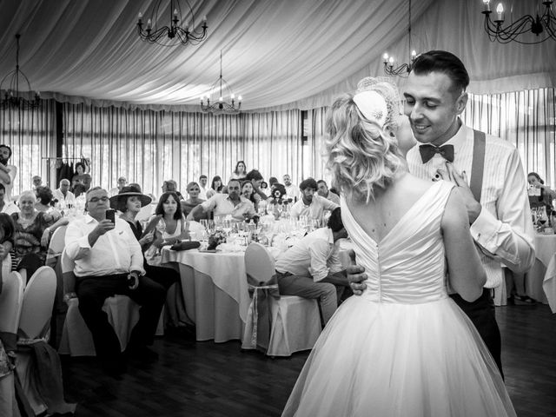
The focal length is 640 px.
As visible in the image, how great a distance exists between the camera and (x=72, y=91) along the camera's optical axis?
15531 millimetres

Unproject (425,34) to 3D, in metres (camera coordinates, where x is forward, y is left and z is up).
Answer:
(12.93, -2.97, 3.51)

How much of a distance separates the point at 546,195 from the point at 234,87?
8155mm

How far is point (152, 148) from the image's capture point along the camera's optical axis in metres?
18.1

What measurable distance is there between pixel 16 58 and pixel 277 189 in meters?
5.28

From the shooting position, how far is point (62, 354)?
5.30m

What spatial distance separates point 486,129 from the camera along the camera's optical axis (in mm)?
12367

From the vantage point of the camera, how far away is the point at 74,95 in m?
16.1

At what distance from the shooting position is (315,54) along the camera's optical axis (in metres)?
12.9

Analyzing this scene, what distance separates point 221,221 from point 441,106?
16.9ft

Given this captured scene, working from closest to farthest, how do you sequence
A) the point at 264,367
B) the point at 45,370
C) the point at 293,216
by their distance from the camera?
the point at 45,370
the point at 264,367
the point at 293,216

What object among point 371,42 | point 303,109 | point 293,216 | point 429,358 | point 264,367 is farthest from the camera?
point 303,109

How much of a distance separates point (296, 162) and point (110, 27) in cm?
832

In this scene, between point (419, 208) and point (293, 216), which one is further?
point (293, 216)

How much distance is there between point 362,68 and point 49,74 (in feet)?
22.2

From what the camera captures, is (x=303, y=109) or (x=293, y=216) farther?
(x=303, y=109)

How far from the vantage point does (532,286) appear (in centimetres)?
736

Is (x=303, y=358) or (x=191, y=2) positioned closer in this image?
(x=303, y=358)

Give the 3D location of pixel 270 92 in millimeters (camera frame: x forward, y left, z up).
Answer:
(15906, 183, 2874)

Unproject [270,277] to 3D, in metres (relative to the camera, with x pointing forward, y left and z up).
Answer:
(5.28, 0.06, -0.57)

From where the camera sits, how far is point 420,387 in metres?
1.72

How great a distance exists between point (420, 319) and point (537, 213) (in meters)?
6.50

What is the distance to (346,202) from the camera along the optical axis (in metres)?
1.95
